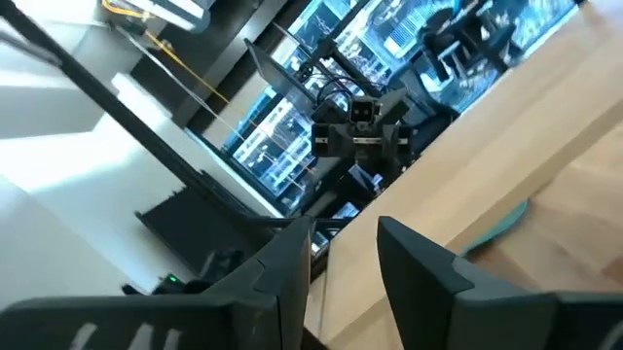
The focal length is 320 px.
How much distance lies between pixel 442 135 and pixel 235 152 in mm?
3814

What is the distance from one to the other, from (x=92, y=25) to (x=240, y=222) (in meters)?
3.118

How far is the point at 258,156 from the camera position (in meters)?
3.982

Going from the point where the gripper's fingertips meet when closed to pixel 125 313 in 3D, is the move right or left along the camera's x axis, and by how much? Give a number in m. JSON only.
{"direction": "left", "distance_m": 0.032}

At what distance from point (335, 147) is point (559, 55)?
0.370 meters

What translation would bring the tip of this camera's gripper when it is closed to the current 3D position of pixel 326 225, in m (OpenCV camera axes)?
(0.014, 0.104, 0.687)

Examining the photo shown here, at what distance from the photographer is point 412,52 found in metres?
3.775

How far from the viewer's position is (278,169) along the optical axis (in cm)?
402.1

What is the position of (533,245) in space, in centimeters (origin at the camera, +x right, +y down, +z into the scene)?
(24.1, 7.7, 34.7)

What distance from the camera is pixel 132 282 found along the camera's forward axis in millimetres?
2803

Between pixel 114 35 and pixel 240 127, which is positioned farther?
pixel 240 127

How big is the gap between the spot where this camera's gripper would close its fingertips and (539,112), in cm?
21.8

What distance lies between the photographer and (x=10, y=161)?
2696mm

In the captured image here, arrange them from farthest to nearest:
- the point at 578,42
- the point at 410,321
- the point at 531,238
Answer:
the point at 531,238
the point at 578,42
the point at 410,321

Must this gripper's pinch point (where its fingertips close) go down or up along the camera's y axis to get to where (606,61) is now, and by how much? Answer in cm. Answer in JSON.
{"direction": "up", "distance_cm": 9.9}

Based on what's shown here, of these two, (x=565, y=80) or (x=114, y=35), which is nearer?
(x=565, y=80)

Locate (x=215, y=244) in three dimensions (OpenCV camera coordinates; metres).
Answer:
(-1.088, 0.734, 3.391)

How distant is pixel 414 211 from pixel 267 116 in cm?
372.0

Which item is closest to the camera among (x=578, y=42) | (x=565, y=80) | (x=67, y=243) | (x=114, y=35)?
(x=565, y=80)

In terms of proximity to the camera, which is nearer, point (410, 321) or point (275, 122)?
point (410, 321)

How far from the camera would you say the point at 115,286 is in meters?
2.805

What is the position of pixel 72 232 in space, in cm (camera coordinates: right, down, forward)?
(-211.6, 48.9, 270.5)

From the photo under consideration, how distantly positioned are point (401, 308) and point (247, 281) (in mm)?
44

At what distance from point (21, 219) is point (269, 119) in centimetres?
252.3

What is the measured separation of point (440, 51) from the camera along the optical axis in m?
3.342

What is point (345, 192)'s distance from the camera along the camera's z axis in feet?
3.764

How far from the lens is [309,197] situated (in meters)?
1.300
